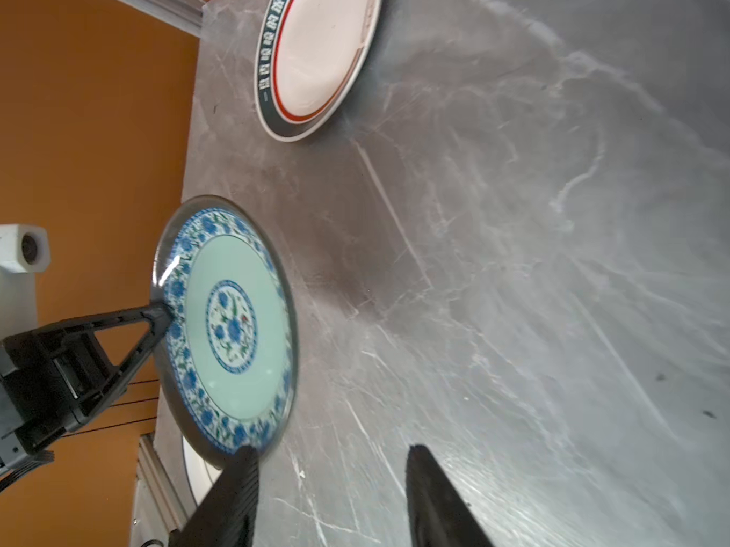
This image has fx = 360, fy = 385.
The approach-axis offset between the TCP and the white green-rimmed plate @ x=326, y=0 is 34 cm.
